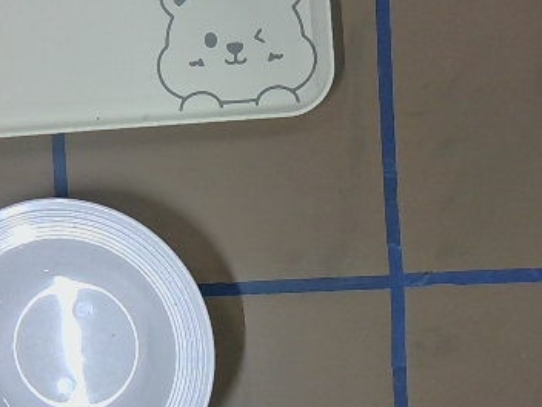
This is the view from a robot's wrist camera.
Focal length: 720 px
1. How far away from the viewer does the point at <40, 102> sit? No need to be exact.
From the lens, the point at <40, 102> is about 0.54 m away.
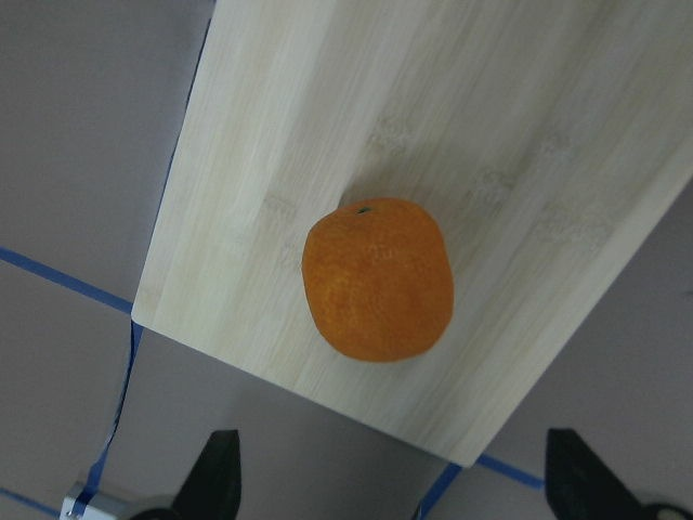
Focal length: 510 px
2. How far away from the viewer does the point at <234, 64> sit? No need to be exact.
From the lens, the point at <234, 64> is about 0.22 m away.
